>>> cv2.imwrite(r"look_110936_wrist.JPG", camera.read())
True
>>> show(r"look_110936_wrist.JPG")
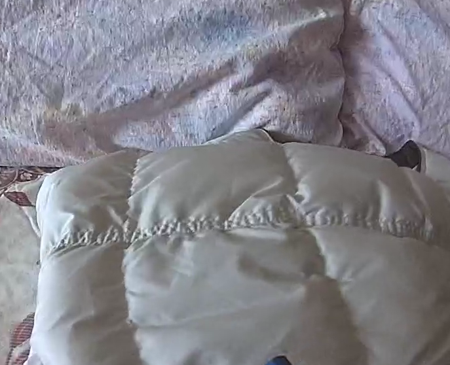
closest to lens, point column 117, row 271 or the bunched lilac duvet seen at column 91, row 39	Point column 117, row 271.
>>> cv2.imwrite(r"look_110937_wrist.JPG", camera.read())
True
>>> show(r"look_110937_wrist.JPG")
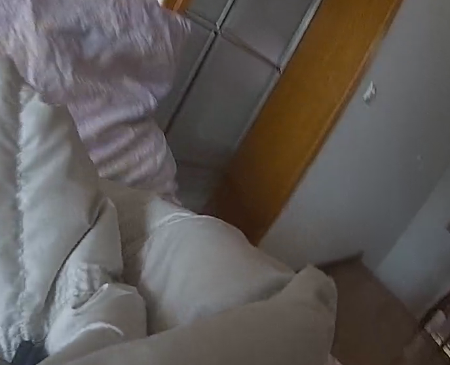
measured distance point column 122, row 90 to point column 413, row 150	248.1 cm.
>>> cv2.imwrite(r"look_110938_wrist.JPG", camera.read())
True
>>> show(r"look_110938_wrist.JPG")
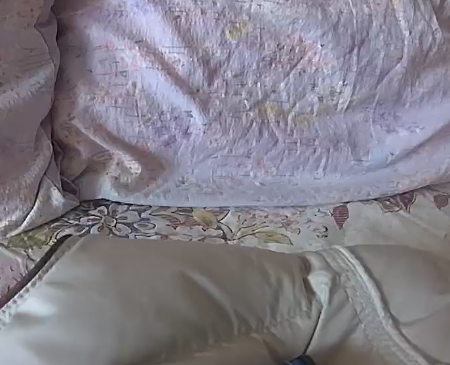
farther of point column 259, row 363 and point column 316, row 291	Point column 316, row 291.
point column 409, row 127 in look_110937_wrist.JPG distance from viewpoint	223.8 cm.
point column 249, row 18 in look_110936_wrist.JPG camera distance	40.3 cm.
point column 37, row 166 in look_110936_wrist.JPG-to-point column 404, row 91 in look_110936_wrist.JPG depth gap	6.7 cm.
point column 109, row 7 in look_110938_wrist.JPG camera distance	26.9 cm.
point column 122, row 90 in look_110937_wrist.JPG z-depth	58.0 cm.
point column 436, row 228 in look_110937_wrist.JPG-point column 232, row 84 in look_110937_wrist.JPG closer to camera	Point column 232, row 84 in look_110937_wrist.JPG.
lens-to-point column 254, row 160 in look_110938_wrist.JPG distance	30.5 cm.
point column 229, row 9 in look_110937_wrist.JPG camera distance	125.0 cm.
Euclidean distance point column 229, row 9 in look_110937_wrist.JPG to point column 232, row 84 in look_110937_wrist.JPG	32.2 cm.
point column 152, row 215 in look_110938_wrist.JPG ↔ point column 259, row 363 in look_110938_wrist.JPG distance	17.7 cm.
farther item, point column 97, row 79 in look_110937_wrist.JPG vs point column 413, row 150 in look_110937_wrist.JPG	Point column 413, row 150 in look_110937_wrist.JPG.
